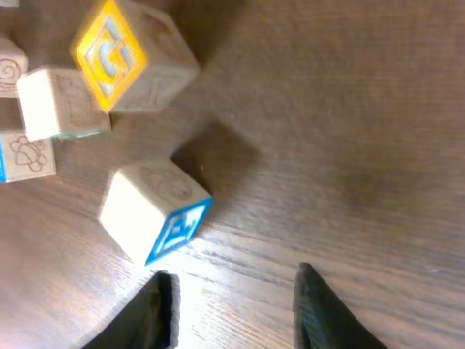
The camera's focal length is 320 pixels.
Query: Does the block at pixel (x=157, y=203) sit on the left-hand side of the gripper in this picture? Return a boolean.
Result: True
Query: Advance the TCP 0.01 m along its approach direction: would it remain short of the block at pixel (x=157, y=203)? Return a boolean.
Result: True
